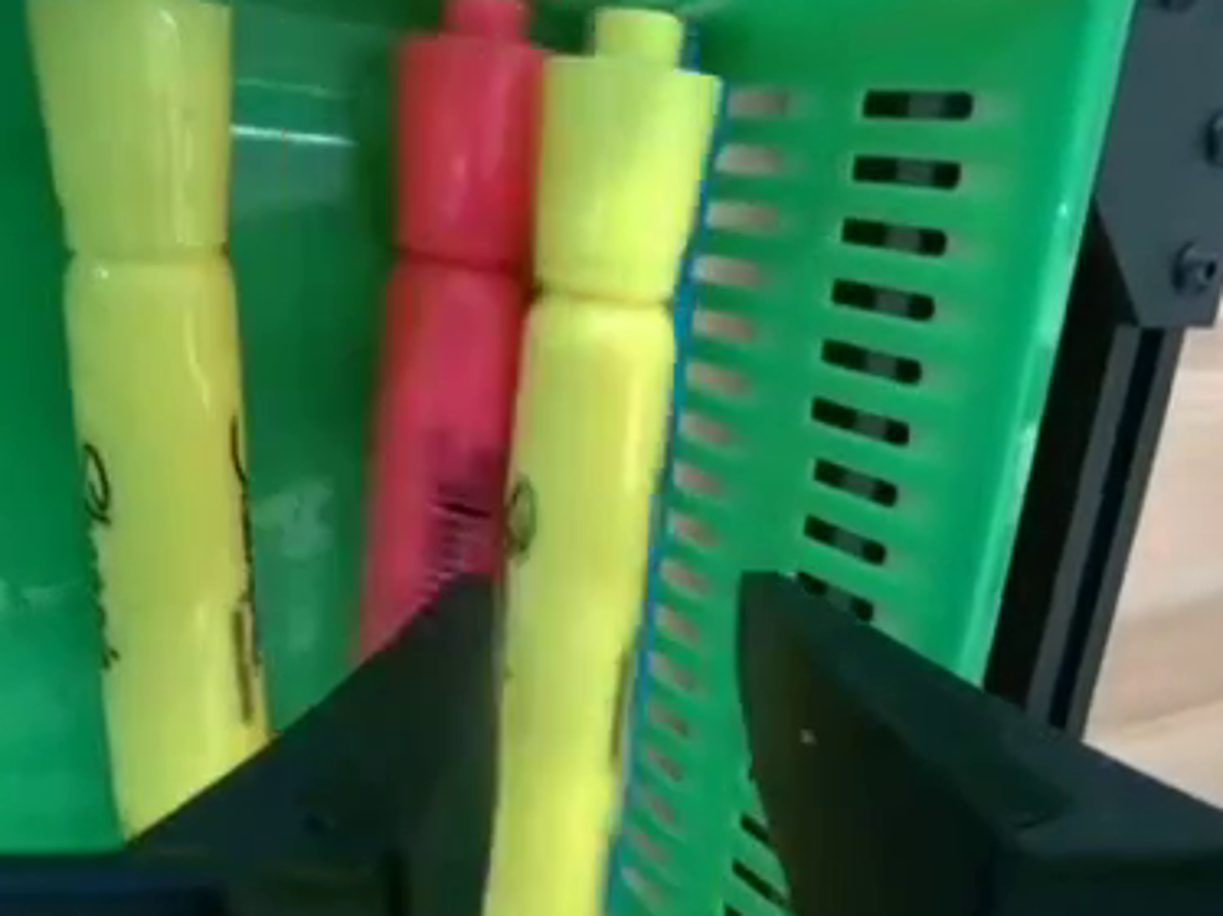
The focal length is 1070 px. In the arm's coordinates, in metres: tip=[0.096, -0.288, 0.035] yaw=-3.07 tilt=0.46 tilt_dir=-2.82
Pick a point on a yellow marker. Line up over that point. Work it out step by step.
Yellow marker: at (593, 358)
Spot straight below the gripper: (583, 588)
Offset right in the image: about 0.002 m
Offset up in the image: about 0.026 m
Image right, in the arm's axes = (cos(yaw), sin(yaw)) = (cos(-3.07), sin(-3.07)) = (-0.997, -0.072)
Image up, in the arm's axes = (-sin(yaw), cos(yaw)) = (0.072, -0.997)
Move = offset right * image right + offset up * image up = 0.002 * (-0.997, -0.072) + 0.026 * (0.072, -0.997) = (0.000, -0.026) m
Target = tip + move = (0.096, -0.288) + (0.000, -0.026) = (0.096, -0.314) m
Length of the move = sqrt(0.000^2 + (-0.026)^2) = 0.026 m
Lined up before moving (within 0.02 m)? 0.026 >= 0.02, so no
